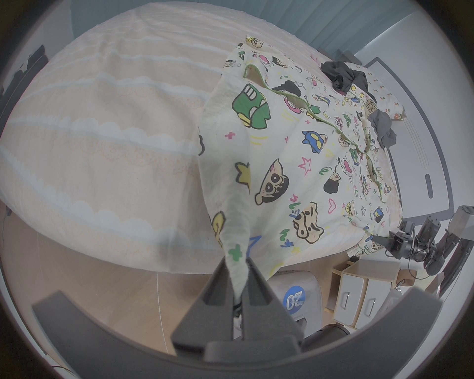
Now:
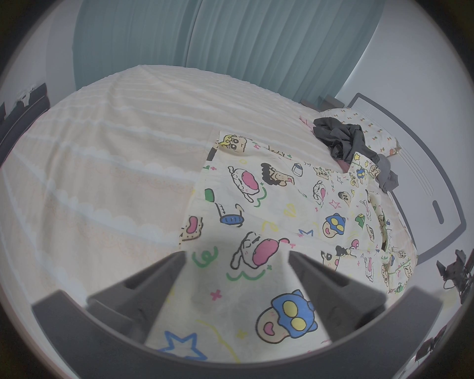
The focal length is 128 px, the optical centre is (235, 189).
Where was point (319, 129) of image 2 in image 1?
[326, 65]
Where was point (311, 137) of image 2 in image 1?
[317, 69]
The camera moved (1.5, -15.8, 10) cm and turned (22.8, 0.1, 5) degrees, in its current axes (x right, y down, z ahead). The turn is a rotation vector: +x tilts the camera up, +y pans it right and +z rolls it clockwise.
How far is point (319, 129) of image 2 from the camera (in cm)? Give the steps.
In image 1: (326, 65)
Lens distortion: too large to triangulate
Depth ≈ 43.3 cm
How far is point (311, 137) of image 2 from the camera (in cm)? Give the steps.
In image 1: (317, 69)
Lens distortion: too large to triangulate
Depth ≈ 41.6 cm
